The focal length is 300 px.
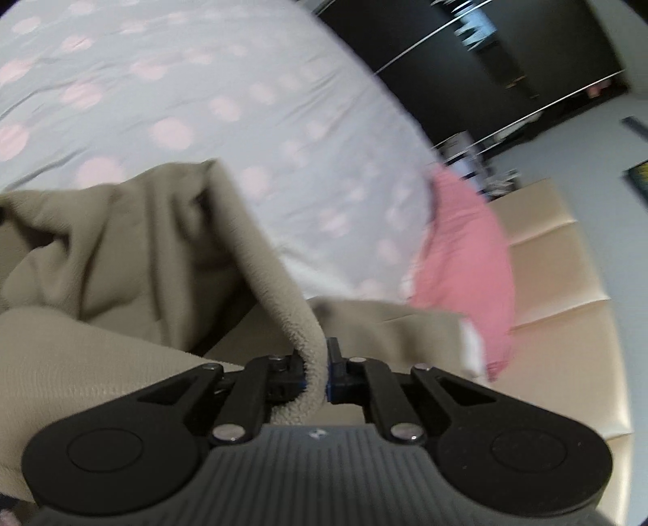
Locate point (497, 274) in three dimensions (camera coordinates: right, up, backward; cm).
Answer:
(55.1, 0.1, -83.0)

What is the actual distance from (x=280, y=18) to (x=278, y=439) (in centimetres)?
128.2

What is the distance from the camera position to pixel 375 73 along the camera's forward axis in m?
1.88

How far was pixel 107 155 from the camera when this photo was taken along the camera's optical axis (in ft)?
1.12

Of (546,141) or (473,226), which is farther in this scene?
(546,141)

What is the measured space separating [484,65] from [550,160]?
2.625 feet

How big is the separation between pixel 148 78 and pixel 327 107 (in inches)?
20.86

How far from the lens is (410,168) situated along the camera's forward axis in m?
1.07

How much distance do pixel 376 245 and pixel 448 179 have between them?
0.55 m

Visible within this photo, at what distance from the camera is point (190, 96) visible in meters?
0.47

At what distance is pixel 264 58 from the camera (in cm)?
68.0

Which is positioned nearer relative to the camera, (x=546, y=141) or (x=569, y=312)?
(x=569, y=312)

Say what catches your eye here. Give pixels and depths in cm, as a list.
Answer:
- beige padded headboard (567, 283): 80.3 cm
- pink pillow (466, 251): 81.4 cm
- dark wardrobe (466, 61): 155.6 cm

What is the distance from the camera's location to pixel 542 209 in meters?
1.12

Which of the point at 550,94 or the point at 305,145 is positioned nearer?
the point at 305,145

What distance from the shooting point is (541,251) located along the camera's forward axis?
983mm

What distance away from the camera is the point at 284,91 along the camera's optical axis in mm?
688

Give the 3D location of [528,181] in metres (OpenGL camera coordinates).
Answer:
(1.272, 0.564, -1.476)
